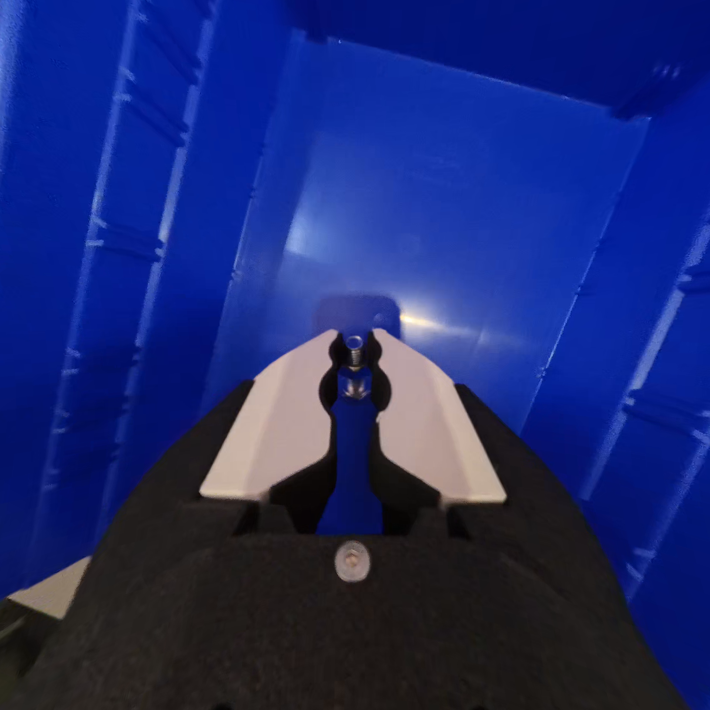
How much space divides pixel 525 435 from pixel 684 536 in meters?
0.079

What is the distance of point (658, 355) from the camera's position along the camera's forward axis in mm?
104

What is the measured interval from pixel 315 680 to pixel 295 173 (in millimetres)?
189

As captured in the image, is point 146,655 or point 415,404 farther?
point 415,404

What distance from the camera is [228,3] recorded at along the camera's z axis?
0.115 meters

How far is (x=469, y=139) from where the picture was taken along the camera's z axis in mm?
151

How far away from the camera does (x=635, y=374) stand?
11.0 centimetres

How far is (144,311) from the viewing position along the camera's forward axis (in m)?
0.127

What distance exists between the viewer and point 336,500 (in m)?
0.183

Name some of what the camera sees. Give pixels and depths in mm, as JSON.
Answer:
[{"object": "blue bin", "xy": [442, 199], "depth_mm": 156}, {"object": "silver bolt", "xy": [354, 351], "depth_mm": 126}, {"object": "hex nut", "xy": [353, 386], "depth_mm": 138}]

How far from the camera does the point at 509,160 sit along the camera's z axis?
0.493 feet

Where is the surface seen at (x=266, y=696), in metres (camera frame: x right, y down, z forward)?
(-0.011, 0.042, 0.037)

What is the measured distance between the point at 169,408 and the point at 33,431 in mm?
60

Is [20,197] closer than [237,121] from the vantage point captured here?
Yes

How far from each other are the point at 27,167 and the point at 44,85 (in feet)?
0.070

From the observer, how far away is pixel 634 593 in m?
0.092

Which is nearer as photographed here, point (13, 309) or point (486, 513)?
point (486, 513)

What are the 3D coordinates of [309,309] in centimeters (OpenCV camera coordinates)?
(-2.6, -2.6, 17.0)
